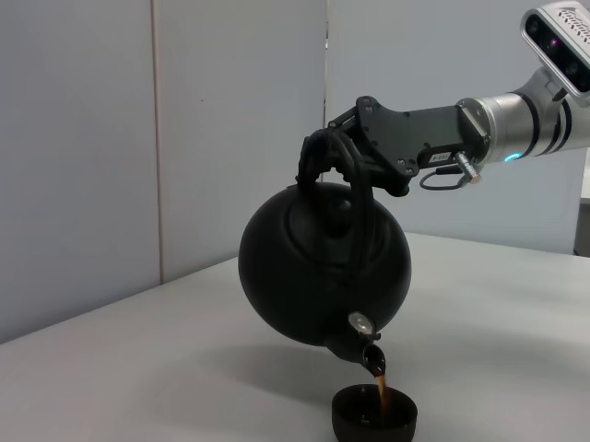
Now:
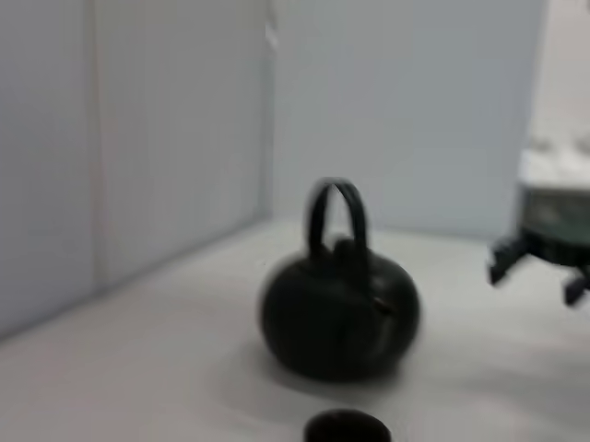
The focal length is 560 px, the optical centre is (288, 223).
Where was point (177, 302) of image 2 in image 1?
[225, 287]
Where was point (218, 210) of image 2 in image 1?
hidden
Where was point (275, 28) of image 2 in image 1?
[331, 33]
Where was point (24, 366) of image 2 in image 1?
[81, 334]
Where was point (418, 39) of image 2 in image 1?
[473, 41]
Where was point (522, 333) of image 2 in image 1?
[566, 331]
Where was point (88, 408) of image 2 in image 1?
[135, 370]
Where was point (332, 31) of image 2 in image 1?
[387, 35]
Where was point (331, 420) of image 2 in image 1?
[357, 390]
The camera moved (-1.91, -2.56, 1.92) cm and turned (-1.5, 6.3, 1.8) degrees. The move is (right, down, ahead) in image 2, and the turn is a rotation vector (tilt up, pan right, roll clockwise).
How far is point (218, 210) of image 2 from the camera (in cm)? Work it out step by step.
Same point in image 1: hidden, so can't triangulate
Depth ≈ 84.6 cm
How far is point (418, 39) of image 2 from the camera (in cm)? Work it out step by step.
Same point in image 1: (473, 41)
Lens distortion: small
Without the rotation = (473, 41) rotated by (1.5, -6.3, -1.8) degrees = (402, 26)
Disparity in x = 402 - 418 = -16 px
Pixels from centre = 402 - 288 = 114 px
Depth = (focal length * move right - pixels from centre * move ahead) / disparity = (560 * (-1.91) - 114 * 1.92) / (-16) = (-1069.6 - 218.88) / (-16) = -1288.48 / (-16) = 80.5 cm
